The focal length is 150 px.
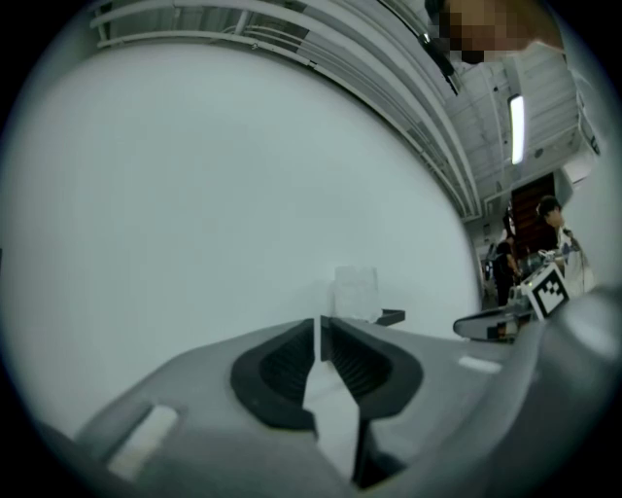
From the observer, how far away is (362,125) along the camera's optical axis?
0.77m

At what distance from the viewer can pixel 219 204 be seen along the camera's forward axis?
246 millimetres

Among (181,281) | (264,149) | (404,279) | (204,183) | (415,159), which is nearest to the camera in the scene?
(181,281)

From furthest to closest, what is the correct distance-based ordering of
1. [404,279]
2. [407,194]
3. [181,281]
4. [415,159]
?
1. [415,159]
2. [407,194]
3. [404,279]
4. [181,281]

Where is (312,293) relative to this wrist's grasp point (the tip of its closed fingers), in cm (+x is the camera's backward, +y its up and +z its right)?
(-20.2, -4.6, -1.2)

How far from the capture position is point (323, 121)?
53.2cm

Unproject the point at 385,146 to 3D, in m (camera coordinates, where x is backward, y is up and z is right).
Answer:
(-0.845, 0.708, 0.494)

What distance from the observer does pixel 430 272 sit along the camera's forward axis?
0.68 m

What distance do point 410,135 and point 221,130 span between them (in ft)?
6.19

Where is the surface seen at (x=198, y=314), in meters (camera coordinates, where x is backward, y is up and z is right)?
(-0.194, -0.111, -0.192)

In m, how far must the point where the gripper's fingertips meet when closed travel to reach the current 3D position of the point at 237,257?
0.21

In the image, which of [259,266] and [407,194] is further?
[407,194]

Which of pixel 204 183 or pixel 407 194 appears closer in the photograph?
pixel 204 183

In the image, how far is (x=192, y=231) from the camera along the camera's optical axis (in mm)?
214

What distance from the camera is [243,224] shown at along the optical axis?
0.27 metres

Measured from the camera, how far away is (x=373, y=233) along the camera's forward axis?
1.582 feet

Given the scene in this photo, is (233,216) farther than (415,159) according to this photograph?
No

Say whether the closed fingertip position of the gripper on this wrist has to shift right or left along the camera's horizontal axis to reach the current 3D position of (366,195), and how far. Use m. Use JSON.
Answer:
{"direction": "right", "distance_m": 0.190}

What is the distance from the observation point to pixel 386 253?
0.50 meters

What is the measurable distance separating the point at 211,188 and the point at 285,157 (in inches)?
8.30

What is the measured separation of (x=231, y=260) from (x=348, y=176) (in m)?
0.46

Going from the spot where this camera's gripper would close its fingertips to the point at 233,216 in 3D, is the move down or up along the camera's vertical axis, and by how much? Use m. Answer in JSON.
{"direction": "up", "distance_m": 0.114}

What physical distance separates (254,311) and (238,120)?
0.48m

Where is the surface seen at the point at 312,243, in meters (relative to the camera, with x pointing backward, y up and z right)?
(-0.340, 0.009, -0.005)

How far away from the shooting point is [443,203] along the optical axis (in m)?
1.41

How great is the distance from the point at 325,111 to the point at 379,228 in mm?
645

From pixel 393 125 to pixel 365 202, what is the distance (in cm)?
135.9
